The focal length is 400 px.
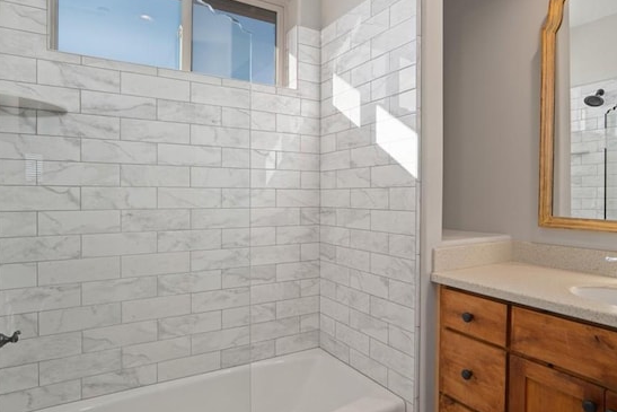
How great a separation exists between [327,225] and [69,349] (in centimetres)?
142

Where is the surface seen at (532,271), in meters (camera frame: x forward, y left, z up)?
(1.74, -1.01, -0.29)

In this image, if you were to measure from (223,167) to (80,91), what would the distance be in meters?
0.70

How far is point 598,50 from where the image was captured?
168cm

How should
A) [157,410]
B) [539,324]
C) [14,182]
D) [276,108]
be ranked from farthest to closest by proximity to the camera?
[276,108], [157,410], [14,182], [539,324]

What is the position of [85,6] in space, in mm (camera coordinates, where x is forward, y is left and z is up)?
(1795, 973, 873)

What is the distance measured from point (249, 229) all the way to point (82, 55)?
3.68 feet

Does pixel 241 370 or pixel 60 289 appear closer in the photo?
pixel 60 289

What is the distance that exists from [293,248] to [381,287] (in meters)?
0.66

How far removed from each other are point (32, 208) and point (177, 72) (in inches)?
34.4

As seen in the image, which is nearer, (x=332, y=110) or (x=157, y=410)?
(x=157, y=410)

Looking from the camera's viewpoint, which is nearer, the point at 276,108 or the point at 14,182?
the point at 14,182

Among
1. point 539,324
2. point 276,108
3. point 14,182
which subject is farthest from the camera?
point 276,108

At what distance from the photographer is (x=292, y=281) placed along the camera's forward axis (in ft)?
8.02

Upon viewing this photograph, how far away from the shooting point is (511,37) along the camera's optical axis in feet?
6.62

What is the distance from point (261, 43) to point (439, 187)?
1467mm

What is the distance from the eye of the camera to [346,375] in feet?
7.13

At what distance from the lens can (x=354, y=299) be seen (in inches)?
86.4

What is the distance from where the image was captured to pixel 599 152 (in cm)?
169

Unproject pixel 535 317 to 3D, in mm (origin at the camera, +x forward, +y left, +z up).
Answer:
(1340, -781, -385)

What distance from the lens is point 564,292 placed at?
4.51 feet

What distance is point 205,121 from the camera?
6.75ft

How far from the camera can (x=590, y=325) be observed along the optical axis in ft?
3.91
